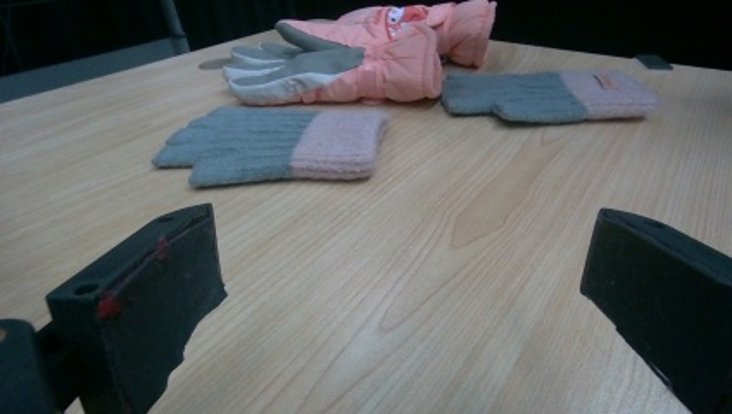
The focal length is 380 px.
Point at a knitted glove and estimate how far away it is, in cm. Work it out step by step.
Location: (246, 144)
Edges: (162, 149), (381, 138)
Apparent size = sqrt((381 - 162)**2 + (149 - 138)**2) = 219 px
Actual size ~ 15.4 cm
Distance = focal length * actual size / apparent size = 380 * 15.4 / 219 = 26.7 cm
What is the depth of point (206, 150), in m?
0.256
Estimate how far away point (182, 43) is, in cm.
153.0
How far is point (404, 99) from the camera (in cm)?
31.2
